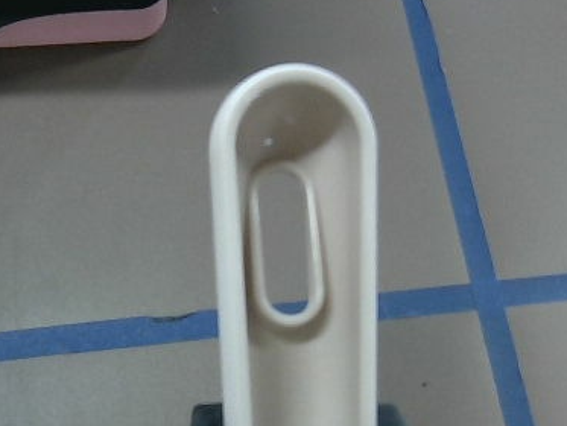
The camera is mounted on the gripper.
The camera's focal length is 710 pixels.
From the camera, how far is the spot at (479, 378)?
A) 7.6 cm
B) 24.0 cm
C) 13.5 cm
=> B) 24.0 cm
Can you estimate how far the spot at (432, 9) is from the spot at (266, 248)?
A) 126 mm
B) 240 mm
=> A) 126 mm
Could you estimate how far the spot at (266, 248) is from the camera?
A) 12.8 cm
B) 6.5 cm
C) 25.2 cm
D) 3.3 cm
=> C) 25.2 cm
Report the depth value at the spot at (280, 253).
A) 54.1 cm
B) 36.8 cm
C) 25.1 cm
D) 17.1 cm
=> C) 25.1 cm
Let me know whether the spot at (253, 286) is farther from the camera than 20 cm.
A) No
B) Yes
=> A) No
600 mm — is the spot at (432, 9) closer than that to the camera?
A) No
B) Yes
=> B) Yes
